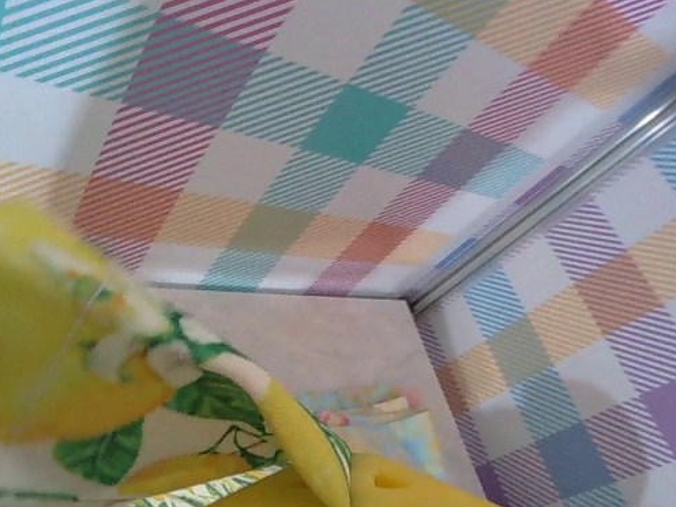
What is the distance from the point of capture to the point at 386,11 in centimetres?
44.5

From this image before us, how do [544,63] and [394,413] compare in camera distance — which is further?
[394,413]

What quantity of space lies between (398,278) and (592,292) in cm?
29.5

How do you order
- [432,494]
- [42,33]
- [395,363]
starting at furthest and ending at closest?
[395,363]
[42,33]
[432,494]

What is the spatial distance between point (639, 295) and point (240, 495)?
75.7 cm

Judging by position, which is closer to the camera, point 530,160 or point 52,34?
point 52,34

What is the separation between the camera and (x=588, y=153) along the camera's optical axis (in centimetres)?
73.8

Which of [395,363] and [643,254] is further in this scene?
[395,363]

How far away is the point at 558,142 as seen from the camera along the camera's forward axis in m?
0.694

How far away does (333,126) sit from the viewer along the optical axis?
1.765 ft

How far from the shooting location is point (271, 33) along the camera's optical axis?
1.407 ft

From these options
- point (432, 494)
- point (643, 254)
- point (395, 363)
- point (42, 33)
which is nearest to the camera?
point (432, 494)

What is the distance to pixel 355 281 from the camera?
0.844 m

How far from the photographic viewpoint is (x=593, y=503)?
0.716 meters

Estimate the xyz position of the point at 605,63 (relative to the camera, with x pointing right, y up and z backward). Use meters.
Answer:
(0.294, 0.208, -0.590)

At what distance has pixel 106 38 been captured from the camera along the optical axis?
0.390 m

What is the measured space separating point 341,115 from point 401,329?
45.5 cm

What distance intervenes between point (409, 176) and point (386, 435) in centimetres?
34.8

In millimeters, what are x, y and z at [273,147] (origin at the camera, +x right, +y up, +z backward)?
(-64, 104, -535)

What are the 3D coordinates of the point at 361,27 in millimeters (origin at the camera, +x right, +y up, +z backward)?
(20, 186, -450)

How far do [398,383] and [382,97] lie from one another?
1.489 ft

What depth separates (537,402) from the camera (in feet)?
2.617

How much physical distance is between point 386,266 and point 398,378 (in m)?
0.174
